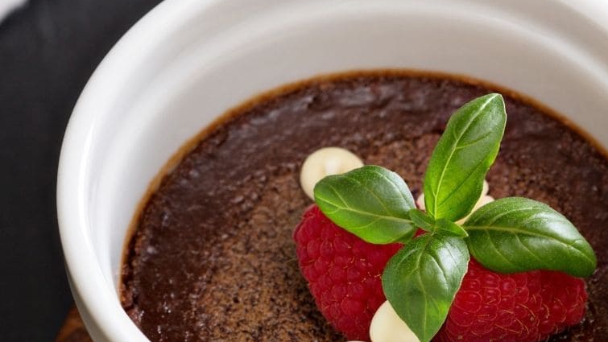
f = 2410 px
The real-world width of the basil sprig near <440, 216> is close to 34 millimetres.
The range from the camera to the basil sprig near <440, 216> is 307 millimetres.
